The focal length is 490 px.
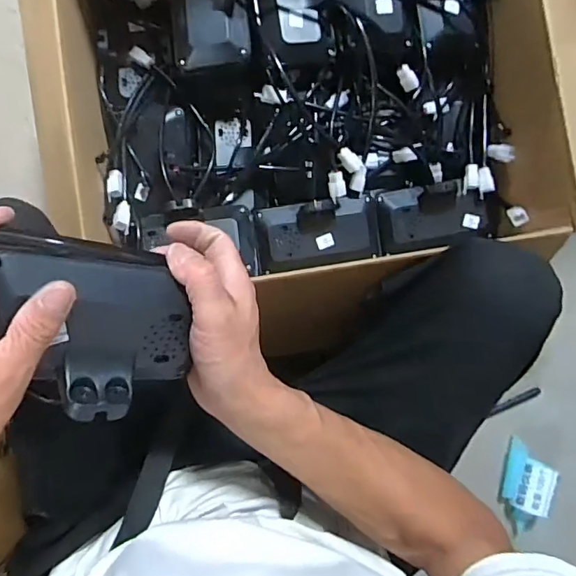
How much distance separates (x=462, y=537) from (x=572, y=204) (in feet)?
1.194

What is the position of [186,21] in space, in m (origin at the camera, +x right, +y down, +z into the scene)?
(-0.121, -0.319, 0.571)

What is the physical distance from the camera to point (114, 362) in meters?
0.332

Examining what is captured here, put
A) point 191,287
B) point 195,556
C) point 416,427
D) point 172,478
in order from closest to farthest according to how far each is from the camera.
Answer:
1. point 191,287
2. point 195,556
3. point 172,478
4. point 416,427

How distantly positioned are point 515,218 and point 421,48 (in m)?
0.246

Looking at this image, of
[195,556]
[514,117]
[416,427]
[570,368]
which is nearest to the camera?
[195,556]

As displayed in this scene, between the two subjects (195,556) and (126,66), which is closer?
(195,556)

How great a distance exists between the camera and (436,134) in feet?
2.111

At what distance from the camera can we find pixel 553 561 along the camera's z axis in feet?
1.172

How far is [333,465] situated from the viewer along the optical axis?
1.262 feet

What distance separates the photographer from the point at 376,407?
57.7 cm

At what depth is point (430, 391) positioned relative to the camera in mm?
533

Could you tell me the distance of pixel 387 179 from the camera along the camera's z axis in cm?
71.1

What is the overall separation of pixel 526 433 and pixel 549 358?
0.158m

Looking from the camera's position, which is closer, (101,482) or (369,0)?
(101,482)

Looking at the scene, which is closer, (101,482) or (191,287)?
(191,287)

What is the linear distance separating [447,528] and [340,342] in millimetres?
242

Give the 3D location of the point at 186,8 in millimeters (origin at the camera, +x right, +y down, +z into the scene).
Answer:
(-121, -334, 569)

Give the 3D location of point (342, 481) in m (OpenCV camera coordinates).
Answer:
(0.041, 0.149, 0.389)

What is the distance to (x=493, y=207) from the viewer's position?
661mm

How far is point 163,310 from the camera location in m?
0.336

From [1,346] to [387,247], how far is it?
1.639 ft

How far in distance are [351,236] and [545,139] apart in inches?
9.61
